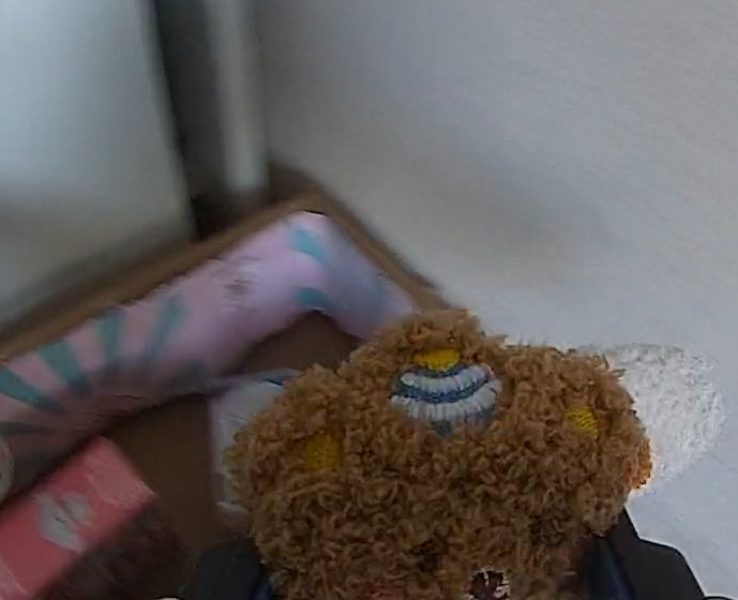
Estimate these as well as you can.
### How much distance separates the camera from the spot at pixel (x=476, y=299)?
28.2 centimeters

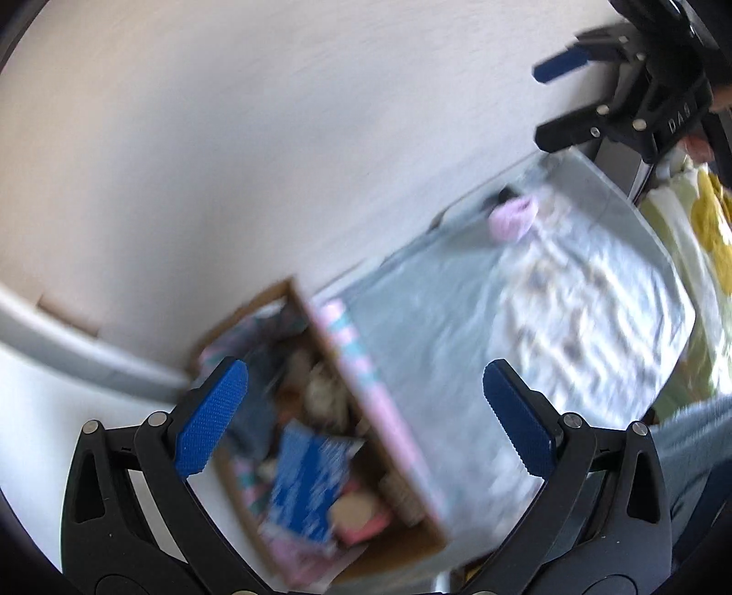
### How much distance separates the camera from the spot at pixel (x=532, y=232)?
33.0 centimeters

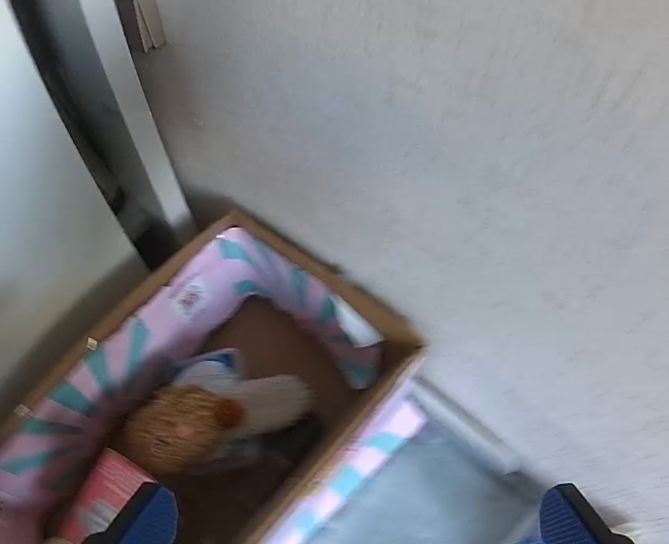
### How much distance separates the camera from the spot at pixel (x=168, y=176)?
27.1 centimeters

